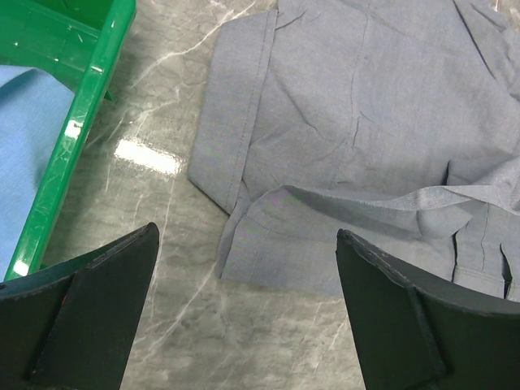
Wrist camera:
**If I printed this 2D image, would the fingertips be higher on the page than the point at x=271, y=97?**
No.

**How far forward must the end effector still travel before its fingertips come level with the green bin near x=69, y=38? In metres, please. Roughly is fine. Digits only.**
0.15

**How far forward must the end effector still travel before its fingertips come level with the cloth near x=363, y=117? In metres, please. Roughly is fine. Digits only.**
0.16

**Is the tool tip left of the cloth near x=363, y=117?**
Yes.

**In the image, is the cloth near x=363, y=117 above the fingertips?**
Yes.

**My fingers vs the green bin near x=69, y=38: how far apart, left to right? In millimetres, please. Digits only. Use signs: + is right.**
-131

